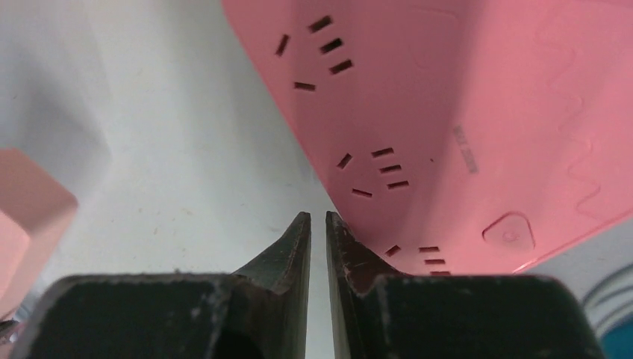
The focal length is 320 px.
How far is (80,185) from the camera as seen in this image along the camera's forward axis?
0.687ft

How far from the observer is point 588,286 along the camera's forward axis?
14.8cm

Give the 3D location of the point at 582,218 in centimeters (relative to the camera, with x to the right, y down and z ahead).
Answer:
(8.1, 1.1, 9.7)

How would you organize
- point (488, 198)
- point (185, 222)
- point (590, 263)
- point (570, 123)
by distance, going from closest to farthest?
point (570, 123), point (488, 198), point (590, 263), point (185, 222)

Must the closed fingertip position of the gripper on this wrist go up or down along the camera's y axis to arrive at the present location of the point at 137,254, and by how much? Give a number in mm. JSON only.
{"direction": "down", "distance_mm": 37}

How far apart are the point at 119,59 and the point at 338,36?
0.12 meters

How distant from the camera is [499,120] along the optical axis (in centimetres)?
8.8

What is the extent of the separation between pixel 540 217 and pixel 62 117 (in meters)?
0.24

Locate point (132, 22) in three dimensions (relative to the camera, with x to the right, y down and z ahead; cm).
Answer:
(-8.2, -7.0, 14.0)

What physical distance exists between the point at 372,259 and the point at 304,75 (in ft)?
0.19

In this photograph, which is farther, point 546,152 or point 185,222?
point 185,222

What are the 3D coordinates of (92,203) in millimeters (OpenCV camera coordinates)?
(-154, 15, 215)

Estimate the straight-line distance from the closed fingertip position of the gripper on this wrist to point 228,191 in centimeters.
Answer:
5.7

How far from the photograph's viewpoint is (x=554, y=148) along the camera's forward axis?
3.45 inches

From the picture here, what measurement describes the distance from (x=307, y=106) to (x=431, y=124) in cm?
3.9

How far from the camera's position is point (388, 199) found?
114mm

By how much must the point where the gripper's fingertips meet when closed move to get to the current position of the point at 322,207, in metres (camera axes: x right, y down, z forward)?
(0.002, -0.003, 0.016)

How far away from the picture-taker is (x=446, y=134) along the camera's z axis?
0.10m

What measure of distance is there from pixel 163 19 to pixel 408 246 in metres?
0.14

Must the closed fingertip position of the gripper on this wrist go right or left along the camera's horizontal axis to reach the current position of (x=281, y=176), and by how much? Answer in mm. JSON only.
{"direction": "left", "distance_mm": 19}

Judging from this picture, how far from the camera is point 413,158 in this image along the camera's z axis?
0.341 feet

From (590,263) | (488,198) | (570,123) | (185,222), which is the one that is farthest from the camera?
(185,222)

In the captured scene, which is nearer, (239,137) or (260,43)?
(260,43)

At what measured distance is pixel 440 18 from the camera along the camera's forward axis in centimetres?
8.0

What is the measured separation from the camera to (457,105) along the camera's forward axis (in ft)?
0.29

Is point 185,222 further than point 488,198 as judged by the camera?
Yes
